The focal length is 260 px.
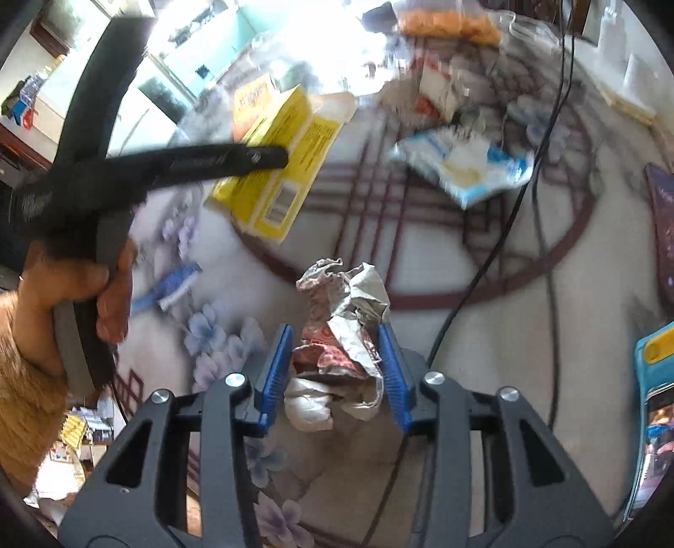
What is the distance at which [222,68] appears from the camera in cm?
169.1

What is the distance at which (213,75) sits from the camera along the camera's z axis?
163.6 centimetres

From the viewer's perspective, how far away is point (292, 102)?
16.9 centimetres

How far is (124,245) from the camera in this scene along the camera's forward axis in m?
0.102

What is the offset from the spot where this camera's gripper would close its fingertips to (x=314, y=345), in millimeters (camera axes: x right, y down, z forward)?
(-10, -1, -21)

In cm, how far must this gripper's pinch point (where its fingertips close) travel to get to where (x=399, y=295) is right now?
5.9

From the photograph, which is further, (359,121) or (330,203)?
(359,121)

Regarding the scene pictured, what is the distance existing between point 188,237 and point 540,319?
0.339 m

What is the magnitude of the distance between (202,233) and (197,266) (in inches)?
1.49

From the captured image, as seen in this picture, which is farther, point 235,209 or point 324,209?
point 324,209

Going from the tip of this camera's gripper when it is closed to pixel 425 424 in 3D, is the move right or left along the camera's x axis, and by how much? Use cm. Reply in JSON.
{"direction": "right", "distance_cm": 2.5}

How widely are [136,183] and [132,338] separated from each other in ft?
0.953

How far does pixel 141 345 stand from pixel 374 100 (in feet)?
1.238

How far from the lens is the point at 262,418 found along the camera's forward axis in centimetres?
6.5

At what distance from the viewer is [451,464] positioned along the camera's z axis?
0.041 meters

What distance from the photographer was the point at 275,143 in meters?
0.171

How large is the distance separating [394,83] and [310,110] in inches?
3.00

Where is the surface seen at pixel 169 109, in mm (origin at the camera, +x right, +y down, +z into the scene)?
(-1290, -1203, 1437)

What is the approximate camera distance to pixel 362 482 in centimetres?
13.1

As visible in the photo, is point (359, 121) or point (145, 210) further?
point (145, 210)

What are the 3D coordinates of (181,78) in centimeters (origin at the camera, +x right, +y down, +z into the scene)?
(-120.7, -145.6, 136.2)

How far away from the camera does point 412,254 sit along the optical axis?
174mm

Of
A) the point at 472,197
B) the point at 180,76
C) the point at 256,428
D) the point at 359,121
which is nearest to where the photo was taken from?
the point at 256,428

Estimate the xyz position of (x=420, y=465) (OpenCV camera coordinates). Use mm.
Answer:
(55, 131, 125)

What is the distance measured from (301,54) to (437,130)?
341 mm

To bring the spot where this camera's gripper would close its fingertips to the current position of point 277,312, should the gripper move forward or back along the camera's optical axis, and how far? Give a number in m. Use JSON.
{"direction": "forward", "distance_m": 0.064}

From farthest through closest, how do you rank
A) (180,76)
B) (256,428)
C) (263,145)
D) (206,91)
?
(180,76) → (206,91) → (263,145) → (256,428)
